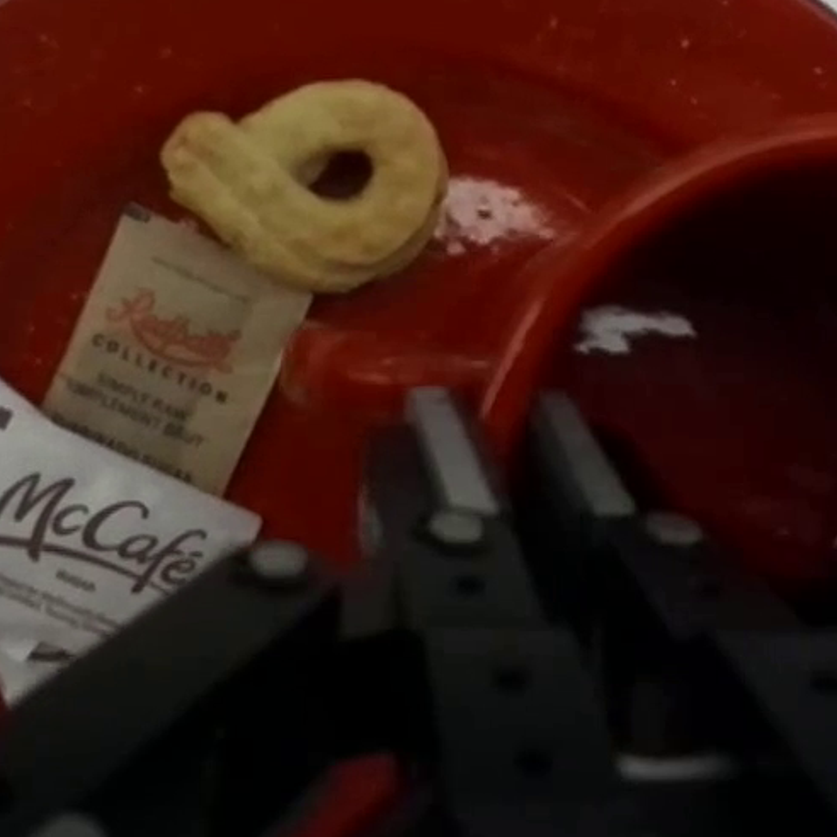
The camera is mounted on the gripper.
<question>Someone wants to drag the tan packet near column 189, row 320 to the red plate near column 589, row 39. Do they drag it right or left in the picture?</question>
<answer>right</answer>
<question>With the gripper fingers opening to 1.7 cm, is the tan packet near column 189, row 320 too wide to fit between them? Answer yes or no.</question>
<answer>yes</answer>
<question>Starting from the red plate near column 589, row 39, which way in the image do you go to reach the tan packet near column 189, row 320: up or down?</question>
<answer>down</answer>
